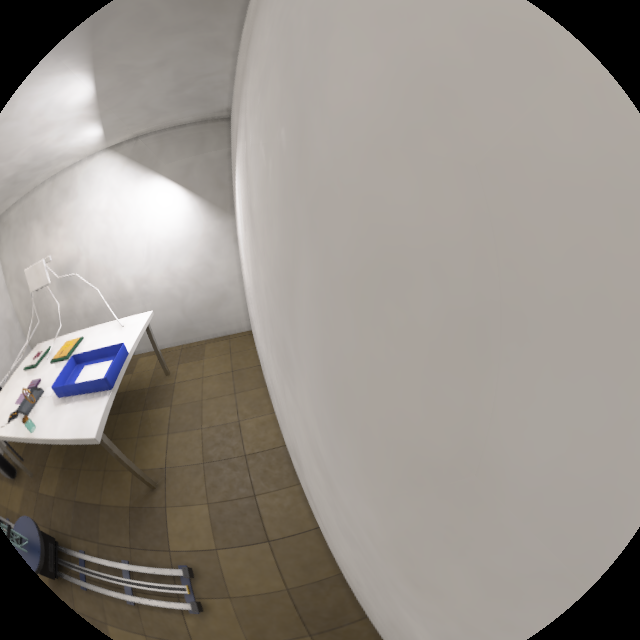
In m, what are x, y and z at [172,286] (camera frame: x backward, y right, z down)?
(-2.199, -1.660, -0.377)

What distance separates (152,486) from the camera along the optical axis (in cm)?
95.6

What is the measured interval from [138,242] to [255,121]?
7.955ft

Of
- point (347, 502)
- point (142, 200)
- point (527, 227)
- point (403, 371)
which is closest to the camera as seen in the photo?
point (527, 227)

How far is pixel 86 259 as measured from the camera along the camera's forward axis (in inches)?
62.10

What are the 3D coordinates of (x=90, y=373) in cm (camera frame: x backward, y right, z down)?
(-94.2, -151.4, 35.3)

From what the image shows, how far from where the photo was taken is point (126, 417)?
1.461 m

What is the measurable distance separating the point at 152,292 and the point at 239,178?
2032 millimetres

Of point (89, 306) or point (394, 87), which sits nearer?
point (394, 87)

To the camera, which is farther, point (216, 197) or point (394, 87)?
point (216, 197)

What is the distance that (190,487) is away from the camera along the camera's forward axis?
105.9 cm

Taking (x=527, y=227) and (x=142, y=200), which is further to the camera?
(x=142, y=200)

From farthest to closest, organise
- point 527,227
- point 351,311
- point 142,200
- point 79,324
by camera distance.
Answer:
1. point 79,324
2. point 142,200
3. point 351,311
4. point 527,227

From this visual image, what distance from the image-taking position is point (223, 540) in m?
0.785

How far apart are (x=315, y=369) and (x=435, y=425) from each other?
15.6cm

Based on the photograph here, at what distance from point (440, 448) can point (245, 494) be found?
1.531 meters

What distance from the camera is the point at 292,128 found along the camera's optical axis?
0.145m

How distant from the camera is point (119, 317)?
2.039 metres

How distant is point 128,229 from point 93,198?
2.110ft

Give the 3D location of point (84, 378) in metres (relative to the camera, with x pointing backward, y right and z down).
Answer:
(-0.893, -1.533, 0.381)

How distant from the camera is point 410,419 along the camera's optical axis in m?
0.088

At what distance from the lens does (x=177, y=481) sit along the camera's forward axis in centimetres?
107.5

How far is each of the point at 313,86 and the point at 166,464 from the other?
195.8 cm
